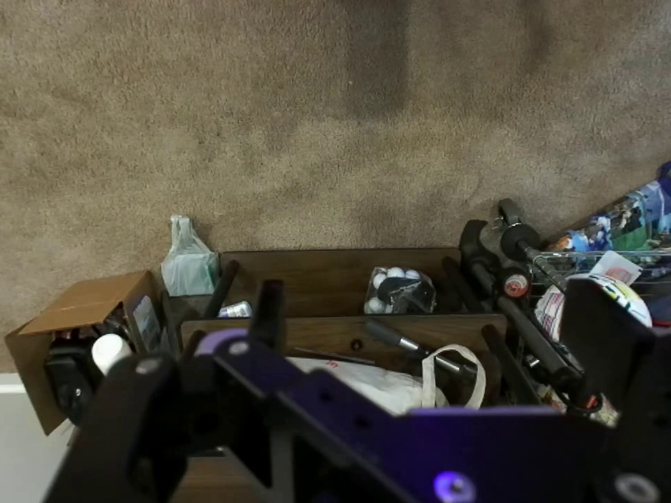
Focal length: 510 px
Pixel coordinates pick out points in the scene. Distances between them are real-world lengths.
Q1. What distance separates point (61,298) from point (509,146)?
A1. About 1.23 m.

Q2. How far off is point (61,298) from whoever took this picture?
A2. About 1.33 m.

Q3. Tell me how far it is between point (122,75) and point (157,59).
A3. About 0.10 m.

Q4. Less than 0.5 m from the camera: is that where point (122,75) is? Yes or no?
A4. No.

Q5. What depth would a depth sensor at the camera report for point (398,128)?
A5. About 1.31 m.

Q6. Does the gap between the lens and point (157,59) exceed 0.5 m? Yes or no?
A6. Yes.

